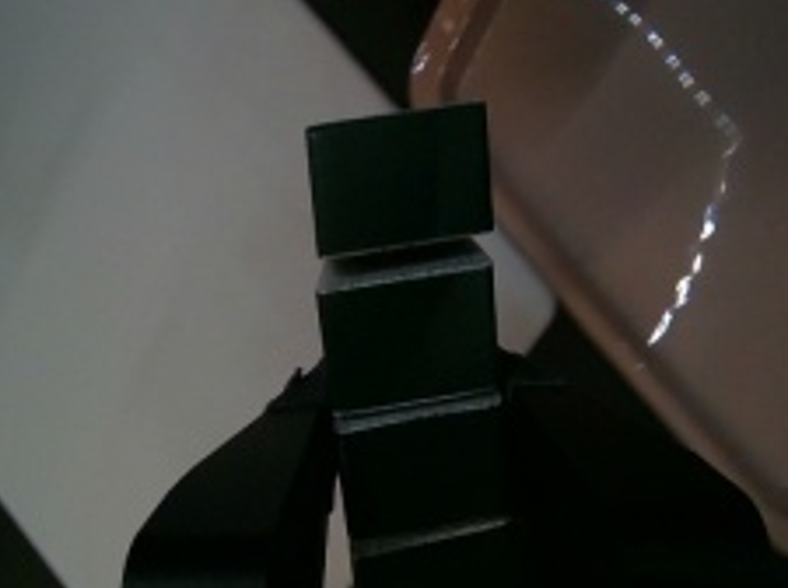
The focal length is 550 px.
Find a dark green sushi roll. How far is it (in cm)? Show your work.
Pixel: (411, 218)
Edge pixels: (312, 192), (489, 169)
Size in pixels = √((489 - 312)² + (192 - 169)²) = 178 px
True size ≈ 3.4 cm
Distance from the camera = focal length × true size / size in pixels = 550 × 3.4 / 178 = 10.5 cm
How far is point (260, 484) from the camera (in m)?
0.086
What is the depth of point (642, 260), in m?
0.223
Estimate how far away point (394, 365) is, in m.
0.106
